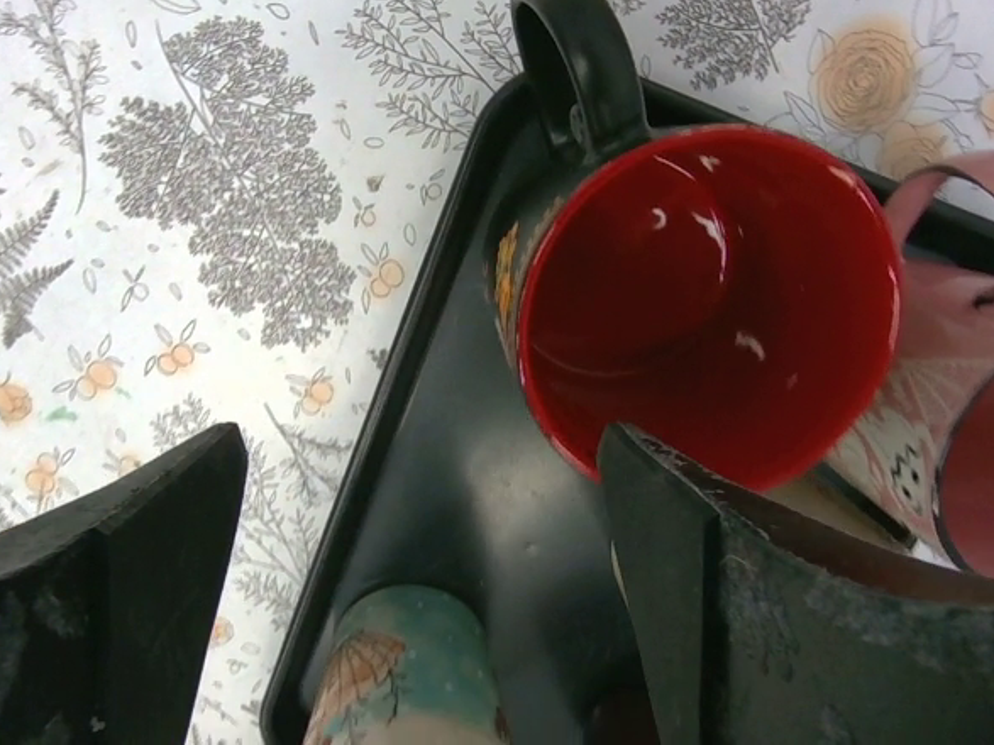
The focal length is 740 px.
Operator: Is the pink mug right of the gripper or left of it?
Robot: Right.
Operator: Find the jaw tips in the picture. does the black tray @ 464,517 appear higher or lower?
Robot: Lower.
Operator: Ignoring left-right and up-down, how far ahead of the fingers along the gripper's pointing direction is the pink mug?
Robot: Approximately 5.9 cm.
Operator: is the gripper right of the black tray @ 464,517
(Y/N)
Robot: N.
